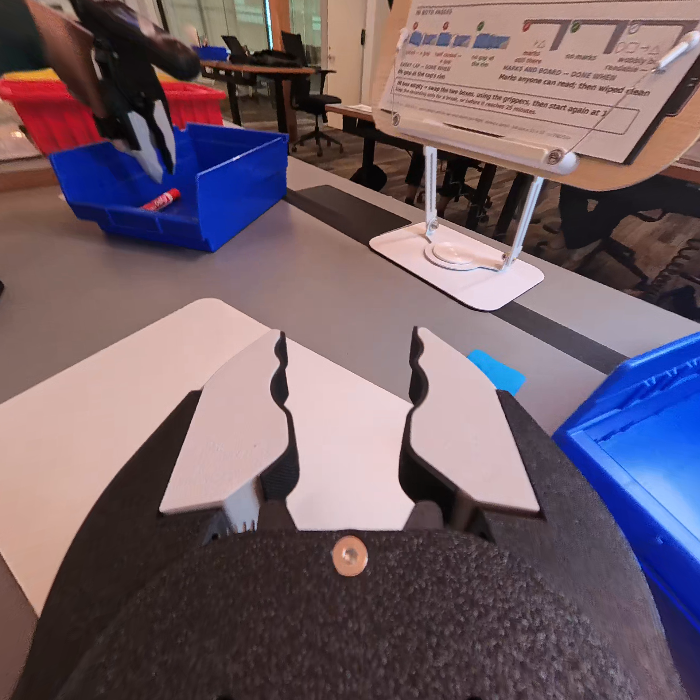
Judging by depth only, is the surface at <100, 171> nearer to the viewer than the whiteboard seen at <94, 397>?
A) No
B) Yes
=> A
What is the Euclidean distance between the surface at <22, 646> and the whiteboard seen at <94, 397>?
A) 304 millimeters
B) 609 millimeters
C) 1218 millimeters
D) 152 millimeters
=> D
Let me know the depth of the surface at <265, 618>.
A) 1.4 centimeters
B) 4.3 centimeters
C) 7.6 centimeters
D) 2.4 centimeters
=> B
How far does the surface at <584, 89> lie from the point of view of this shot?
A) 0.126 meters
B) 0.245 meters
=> B
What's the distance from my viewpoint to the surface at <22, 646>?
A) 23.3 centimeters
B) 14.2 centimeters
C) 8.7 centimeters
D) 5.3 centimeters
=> B
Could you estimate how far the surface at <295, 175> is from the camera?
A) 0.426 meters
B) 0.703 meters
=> B
